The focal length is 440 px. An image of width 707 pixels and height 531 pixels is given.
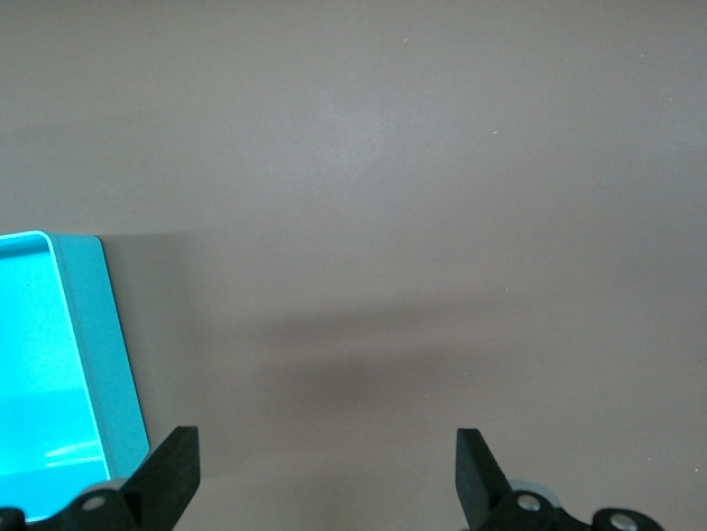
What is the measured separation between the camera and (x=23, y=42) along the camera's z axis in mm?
524

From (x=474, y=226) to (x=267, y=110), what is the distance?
29.0cm

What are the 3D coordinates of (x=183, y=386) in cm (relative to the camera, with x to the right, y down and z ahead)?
(-22.7, 16.2, 57.7)

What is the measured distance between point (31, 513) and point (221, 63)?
644 millimetres

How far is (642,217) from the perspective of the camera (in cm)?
53.6

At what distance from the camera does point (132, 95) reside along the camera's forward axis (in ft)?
1.737

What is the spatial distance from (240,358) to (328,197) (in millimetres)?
240

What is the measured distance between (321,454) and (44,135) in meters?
0.539

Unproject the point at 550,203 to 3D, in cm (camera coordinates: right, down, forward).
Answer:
(24.4, -7.6, 53.6)

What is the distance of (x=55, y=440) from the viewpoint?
1.932ft

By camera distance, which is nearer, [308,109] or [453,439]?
[308,109]

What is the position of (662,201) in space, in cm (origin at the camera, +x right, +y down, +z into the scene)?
(38.4, -7.9, 53.3)

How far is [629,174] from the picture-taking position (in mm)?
529

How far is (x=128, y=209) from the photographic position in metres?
0.548

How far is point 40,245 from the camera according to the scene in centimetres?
53.3

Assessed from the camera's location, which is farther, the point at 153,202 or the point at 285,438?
the point at 285,438

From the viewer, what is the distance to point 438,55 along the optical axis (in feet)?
1.693

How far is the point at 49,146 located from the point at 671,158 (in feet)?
2.514

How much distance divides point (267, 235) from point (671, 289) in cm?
51.9

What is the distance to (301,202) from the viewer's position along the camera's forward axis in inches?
21.34

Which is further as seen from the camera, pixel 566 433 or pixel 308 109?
pixel 566 433
